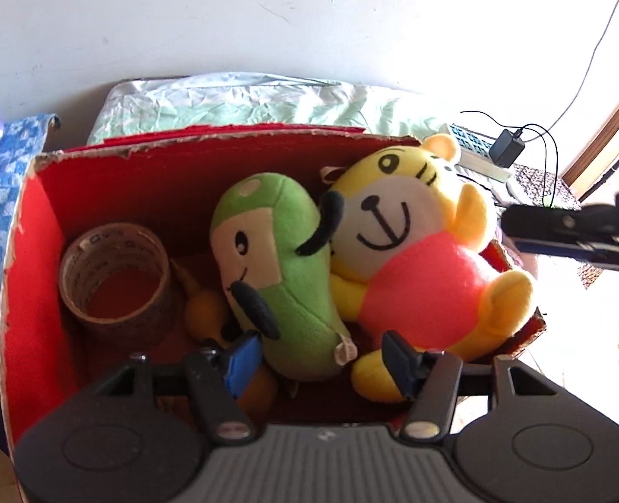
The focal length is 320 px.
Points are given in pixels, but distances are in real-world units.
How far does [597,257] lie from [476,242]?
0.301 feet

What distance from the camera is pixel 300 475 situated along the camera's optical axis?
0.05m

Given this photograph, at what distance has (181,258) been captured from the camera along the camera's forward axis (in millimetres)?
265

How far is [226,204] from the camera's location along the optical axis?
0.629ft

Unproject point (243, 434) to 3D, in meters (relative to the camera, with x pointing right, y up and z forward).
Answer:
(-0.014, -0.038, 0.059)

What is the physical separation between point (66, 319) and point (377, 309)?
210 mm

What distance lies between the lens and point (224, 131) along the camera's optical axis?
0.19 meters

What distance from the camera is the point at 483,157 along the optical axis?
1.702ft

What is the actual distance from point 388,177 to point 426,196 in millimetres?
29

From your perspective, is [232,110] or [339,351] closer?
[339,351]

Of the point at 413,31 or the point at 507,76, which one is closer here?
the point at 413,31

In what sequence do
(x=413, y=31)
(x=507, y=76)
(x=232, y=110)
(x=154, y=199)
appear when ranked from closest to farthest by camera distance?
(x=154, y=199)
(x=232, y=110)
(x=413, y=31)
(x=507, y=76)

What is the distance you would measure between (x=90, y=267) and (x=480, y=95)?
2.914 ft

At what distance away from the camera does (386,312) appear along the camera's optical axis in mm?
193

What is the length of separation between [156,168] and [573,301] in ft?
1.99

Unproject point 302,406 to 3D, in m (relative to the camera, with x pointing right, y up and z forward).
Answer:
(-0.006, -0.112, 0.213)

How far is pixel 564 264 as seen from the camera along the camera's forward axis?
0.46 metres

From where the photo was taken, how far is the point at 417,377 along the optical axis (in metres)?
0.10

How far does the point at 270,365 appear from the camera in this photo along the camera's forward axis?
182 mm

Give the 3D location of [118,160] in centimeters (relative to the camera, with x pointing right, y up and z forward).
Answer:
(-11.7, 5.5, 16.5)

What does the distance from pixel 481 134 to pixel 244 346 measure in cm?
66.5

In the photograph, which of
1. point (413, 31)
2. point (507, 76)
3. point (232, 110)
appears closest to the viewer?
point (232, 110)
